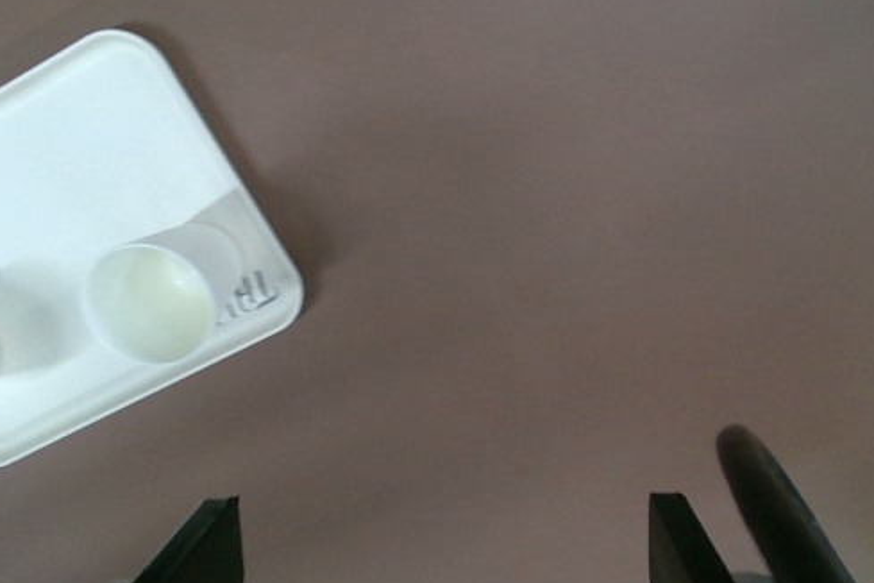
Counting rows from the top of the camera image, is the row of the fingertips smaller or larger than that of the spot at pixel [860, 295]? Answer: larger
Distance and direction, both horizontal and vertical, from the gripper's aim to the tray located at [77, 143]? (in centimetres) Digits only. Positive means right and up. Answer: -25.8, 9.8
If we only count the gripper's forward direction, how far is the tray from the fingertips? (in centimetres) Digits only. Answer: 30.4
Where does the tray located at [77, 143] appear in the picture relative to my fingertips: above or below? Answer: above
